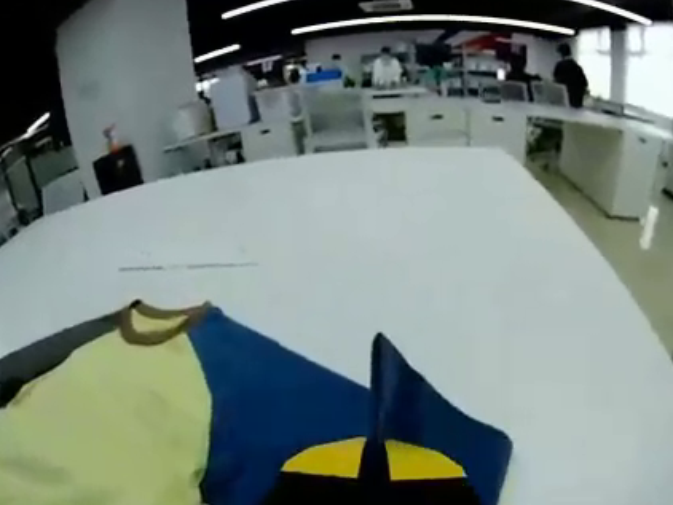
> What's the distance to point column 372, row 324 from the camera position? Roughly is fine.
About 31 centimeters.
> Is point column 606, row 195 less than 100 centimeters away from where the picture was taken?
No.
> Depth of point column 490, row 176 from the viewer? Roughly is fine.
About 60 centimeters.
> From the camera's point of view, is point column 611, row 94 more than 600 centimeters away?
No.
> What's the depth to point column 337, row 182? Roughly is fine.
About 67 centimeters.
